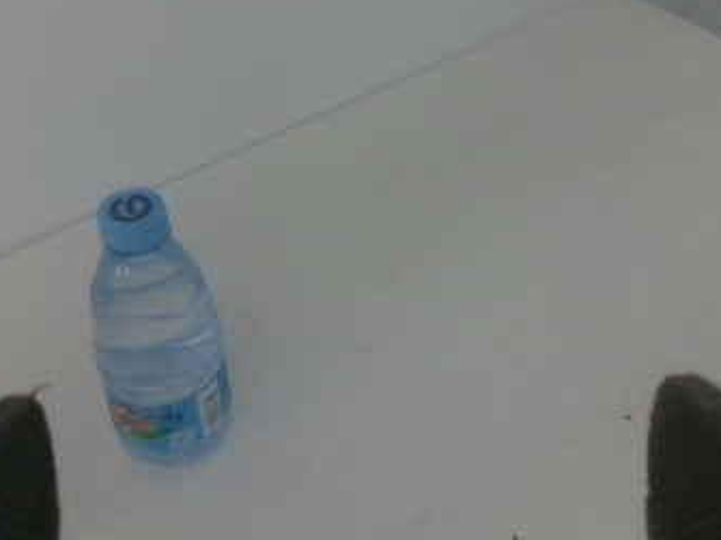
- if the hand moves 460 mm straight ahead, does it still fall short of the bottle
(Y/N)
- N
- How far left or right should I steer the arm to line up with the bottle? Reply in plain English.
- 82 mm to the left, roughly.
